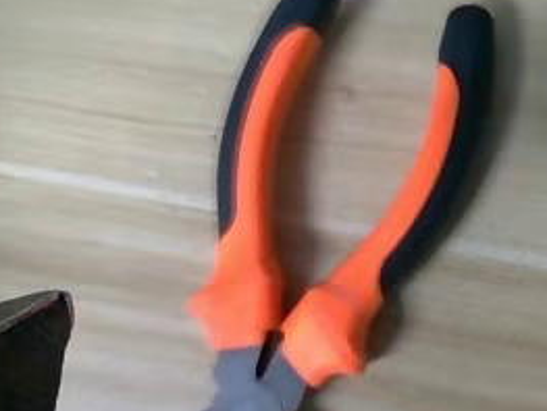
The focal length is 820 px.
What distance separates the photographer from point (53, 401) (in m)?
0.09

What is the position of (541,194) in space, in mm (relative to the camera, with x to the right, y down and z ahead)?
(60, -3, 186)

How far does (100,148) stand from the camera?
0.21 meters

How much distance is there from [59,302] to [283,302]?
102 mm

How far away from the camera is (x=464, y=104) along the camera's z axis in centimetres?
18.9

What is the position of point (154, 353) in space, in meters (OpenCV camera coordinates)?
(-0.029, 0.036, 0.201)

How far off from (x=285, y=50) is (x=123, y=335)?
0.262 ft

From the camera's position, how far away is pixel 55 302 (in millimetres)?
97

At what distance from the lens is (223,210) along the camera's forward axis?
0.650ft

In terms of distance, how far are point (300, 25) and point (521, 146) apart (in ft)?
0.19

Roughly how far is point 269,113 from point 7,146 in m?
0.07

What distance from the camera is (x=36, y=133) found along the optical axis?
0.22m

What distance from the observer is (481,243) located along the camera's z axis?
187 mm

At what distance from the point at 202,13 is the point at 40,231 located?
70mm

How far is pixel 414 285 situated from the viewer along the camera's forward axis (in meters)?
0.19

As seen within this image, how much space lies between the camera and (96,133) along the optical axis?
21.6cm

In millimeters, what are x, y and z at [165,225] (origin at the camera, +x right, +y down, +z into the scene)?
(-27, 5, 206)

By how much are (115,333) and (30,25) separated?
0.288ft
